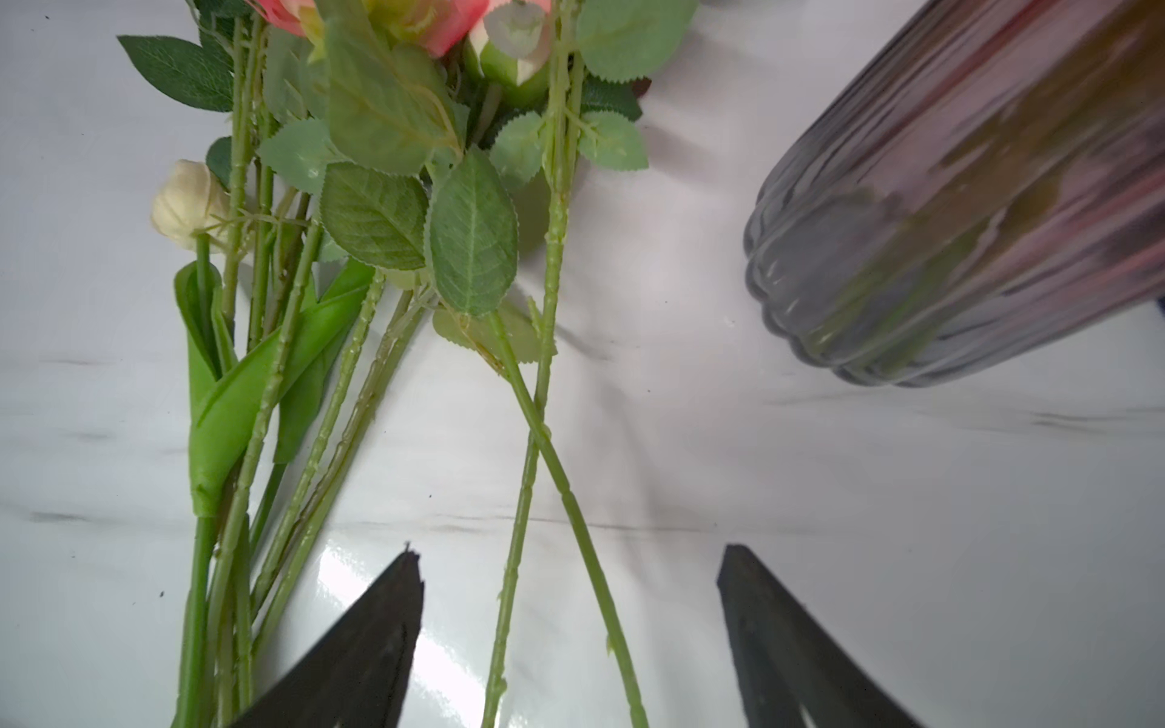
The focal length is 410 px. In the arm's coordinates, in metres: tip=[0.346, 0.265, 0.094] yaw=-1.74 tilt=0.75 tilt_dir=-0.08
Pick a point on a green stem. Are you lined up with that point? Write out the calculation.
Green stem: at (410, 309)
Spot straight below the gripper: (586, 535)
Gap right in the image ~ -0.078 m
Gap up in the image ~ 0.088 m
Image right, in the arm's axes = (cos(yaw), sin(yaw)) = (cos(-1.74), sin(-1.74)) = (-0.168, -0.986)
Image up, in the arm's axes = (-sin(yaw), cos(yaw)) = (0.986, -0.168)
Move = gap right * image right + gap up * image up = -0.078 * (-0.168, -0.986) + 0.088 * (0.986, -0.168) = (0.100, 0.062) m
New position = tip + move = (0.346, 0.265) + (0.100, 0.062) = (0.446, 0.327) m
Distance to move = sqrt(0.100**2 + 0.062**2) = 0.118 m
Lined up (within 0.02 m)? 0.118 >= 0.02, so no
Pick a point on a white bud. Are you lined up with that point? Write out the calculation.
White bud: at (192, 203)
Spot straight below the gripper: (586, 535)
Gap right in the image ~ -0.184 m
Gap up in the image ~ 0.135 m
Image right, in the arm's axes = (cos(yaw), sin(yaw)) = (cos(-1.74), sin(-1.74)) = (-0.168, -0.986)
Image up, in the arm's axes = (-sin(yaw), cos(yaw)) = (0.986, -0.168)
Move = gap right * image right + gap up * image up = -0.184 * (-0.168, -0.986) + 0.135 * (0.986, -0.168) = (0.164, 0.159) m
New position = tip + move = (0.346, 0.265) + (0.164, 0.159) = (0.510, 0.424) m
Distance to move = sqrt(0.164**2 + 0.159**2) = 0.228 m
Lined up (within 0.02 m)? 0.228 >= 0.02, so no
